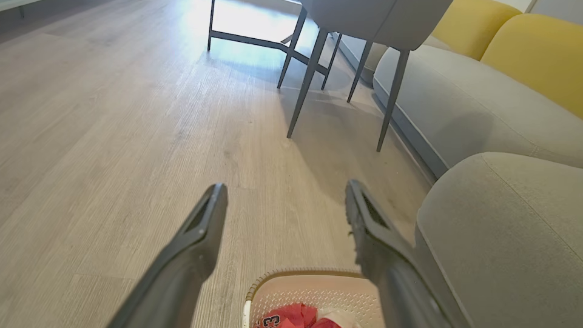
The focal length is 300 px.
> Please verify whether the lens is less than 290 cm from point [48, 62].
Yes
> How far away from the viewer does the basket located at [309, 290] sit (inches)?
The basket located at [309, 290] sits about 21.4 in away.
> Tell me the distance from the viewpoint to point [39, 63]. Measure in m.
Point [39, 63] sits about 1.182 m away.
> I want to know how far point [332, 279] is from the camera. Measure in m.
Maybe 0.540 m.
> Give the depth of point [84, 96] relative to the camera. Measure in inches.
It's roughly 41.8 in from the lens.
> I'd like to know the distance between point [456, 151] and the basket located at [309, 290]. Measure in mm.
Approximately 780 mm.
